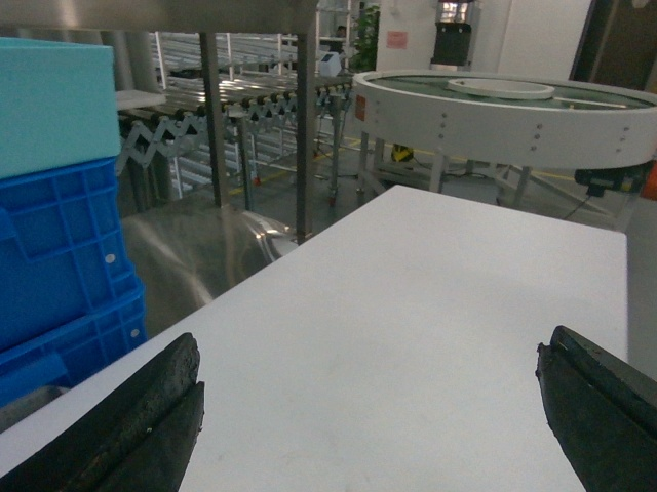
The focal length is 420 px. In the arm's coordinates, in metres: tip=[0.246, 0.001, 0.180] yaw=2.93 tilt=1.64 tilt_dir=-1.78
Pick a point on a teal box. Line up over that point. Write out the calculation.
Teal box: at (51, 101)
Going straight down, the gripper lands: below the image
Gap right in the image ≈ -0.256 m
Gap up in the image ≈ 0.300 m
Image right, in the arm's axes = (cos(yaw), sin(yaw)) = (cos(2.93), sin(2.93)) = (-0.978, 0.210)
Image up, in the arm's axes = (-sin(yaw), cos(yaw)) = (-0.210, -0.978)
Move = gap right · image right + gap up · image up = -0.256 · (-0.978, 0.210) + 0.300 · (-0.210, -0.978) = (0.187, -0.347) m
New position = tip + move = (0.246, 0.001) + (0.187, -0.347) = (0.433, -0.346) m
Distance to move = √(0.187² + (-0.347)²) = 0.394 m
Already lined up (within 0.02 m)? 0.394 ≥ 0.02, so no
